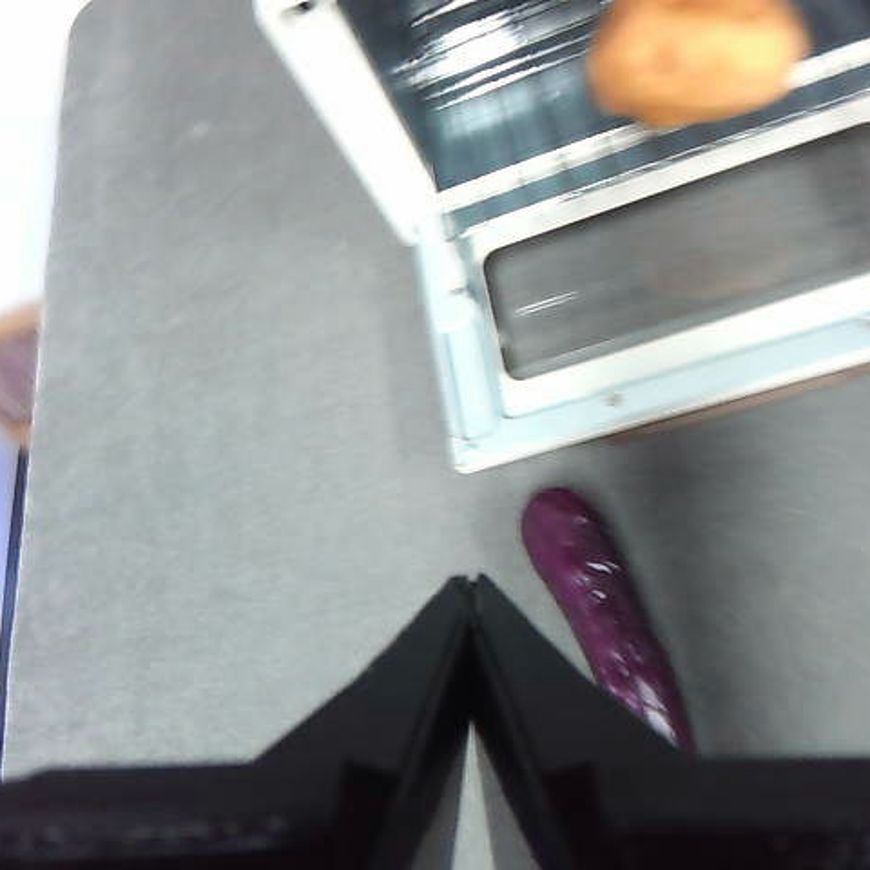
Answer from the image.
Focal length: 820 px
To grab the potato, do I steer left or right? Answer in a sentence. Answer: To center on the potato, the arm must translate right.
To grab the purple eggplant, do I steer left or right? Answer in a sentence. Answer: To center on the purple eggplant, the arm must translate right.
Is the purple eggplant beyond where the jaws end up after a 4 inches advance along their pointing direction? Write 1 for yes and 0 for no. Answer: 1
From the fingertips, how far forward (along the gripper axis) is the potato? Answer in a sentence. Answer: Measured along the approach axis, the fingertips are short of the potato by 10.7 inches.
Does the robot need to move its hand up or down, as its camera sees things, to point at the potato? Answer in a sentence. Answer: In my own camera frame, to point at the potato I have to go up.
